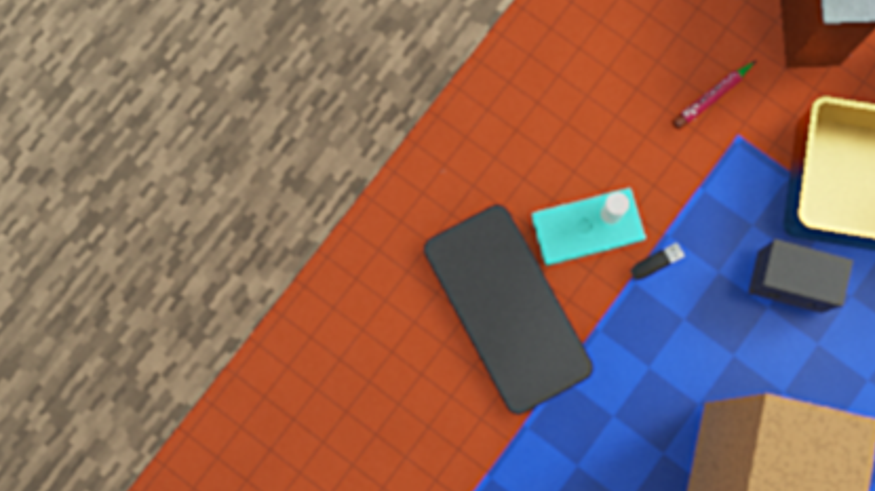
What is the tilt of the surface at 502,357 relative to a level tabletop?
0 deg.

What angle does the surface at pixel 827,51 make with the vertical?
0 deg.

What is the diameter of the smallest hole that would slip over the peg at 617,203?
1.6 centimeters.

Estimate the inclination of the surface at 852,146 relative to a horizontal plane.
0 deg.

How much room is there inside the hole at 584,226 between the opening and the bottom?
0.3 centimeters.

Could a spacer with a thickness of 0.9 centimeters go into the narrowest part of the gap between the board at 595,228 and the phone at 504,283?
No.

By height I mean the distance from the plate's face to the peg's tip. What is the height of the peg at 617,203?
3.6 centimeters.

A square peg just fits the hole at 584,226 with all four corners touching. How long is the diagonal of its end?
1.3 centimeters.

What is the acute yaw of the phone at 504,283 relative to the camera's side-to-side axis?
62 deg.

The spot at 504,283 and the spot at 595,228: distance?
8.5 centimeters.

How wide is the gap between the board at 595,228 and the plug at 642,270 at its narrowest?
1.4 centimeters.

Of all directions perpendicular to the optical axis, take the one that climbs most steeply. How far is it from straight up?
79 deg.

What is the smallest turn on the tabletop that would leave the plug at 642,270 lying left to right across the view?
28 deg.

